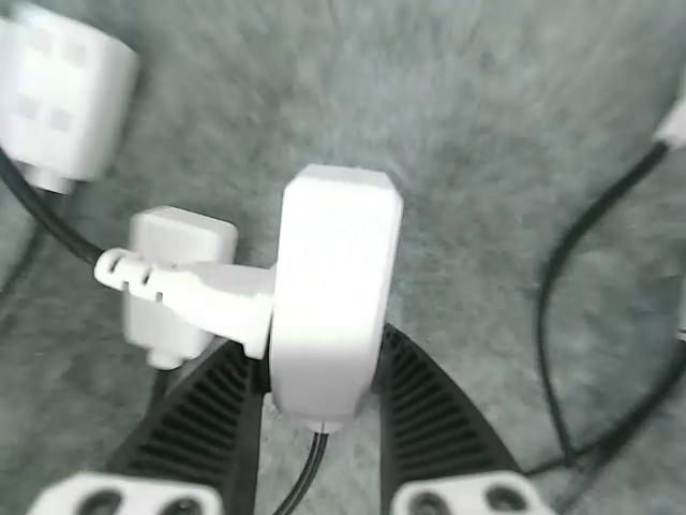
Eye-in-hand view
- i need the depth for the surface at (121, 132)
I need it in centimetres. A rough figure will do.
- 18 cm
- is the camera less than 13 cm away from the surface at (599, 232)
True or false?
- False
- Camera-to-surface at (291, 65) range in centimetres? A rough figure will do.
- 17 cm
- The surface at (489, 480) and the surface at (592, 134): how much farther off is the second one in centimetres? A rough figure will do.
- 10 cm
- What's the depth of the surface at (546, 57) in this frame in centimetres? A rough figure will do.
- 17 cm
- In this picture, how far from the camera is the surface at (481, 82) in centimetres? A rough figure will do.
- 17 cm
